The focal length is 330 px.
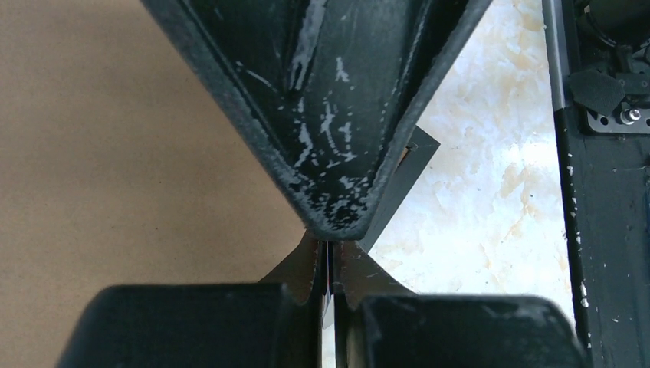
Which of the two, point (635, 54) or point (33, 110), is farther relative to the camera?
point (635, 54)

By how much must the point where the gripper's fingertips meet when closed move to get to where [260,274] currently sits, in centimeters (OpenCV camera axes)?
(-4.4, 3.7, 5.9)

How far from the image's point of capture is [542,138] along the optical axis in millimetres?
258

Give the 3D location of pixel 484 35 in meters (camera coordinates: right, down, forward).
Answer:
(0.124, -0.119, 0.264)

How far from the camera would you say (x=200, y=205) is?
209mm

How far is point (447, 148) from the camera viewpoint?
9.66 inches

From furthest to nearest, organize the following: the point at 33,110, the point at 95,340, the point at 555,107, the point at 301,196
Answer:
the point at 555,107 → the point at 33,110 → the point at 301,196 → the point at 95,340

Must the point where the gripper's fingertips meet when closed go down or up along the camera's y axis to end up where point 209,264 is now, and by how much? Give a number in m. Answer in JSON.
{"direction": "down", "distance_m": 0.031}

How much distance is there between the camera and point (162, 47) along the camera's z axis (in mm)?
223

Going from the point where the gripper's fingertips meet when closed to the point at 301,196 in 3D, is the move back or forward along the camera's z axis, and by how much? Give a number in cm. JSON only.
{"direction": "back", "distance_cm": 8.5}

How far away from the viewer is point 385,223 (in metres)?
0.220

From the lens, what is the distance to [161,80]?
0.717 ft

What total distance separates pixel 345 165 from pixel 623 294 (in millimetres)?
296

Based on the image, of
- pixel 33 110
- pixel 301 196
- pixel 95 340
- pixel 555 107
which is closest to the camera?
pixel 95 340

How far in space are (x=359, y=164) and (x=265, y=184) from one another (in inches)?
6.32

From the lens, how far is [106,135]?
208 millimetres

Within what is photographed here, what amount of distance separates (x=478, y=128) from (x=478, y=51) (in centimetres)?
6.4

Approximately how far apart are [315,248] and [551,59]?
27.7cm

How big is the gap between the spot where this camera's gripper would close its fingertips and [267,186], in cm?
8.1

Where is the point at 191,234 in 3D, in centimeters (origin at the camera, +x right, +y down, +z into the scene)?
(-8.7, 3.1, 20.6)

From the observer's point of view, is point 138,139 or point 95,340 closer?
point 95,340

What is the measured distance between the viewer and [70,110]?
208 mm

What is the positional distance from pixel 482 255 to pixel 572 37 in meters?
0.197

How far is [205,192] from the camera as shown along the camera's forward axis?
0.692 feet

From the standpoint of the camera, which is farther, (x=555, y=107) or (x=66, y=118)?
(x=555, y=107)

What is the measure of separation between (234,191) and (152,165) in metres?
0.053

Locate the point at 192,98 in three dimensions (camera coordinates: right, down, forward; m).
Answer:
(-0.092, -0.057, 0.219)
